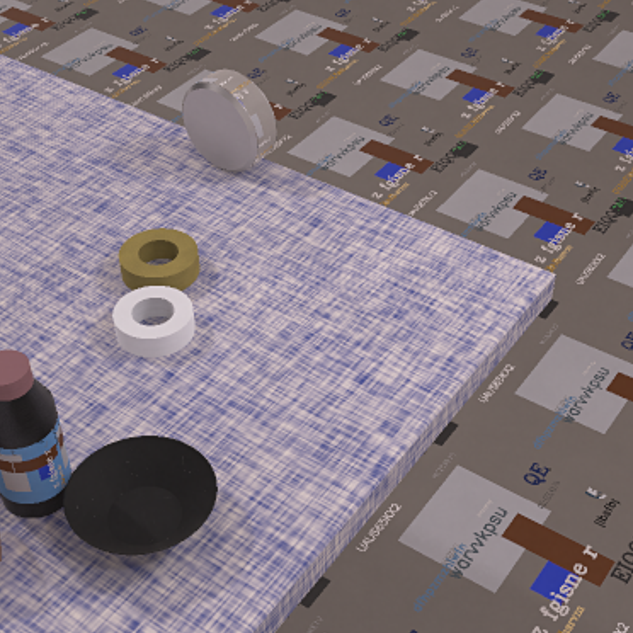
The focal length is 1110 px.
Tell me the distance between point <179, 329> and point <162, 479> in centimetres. 13.3
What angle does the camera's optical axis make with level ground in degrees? 42
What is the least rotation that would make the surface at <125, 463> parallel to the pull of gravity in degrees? 46
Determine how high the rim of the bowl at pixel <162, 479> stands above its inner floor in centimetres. 2.3
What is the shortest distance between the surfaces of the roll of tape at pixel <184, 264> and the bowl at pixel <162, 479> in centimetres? 17.1
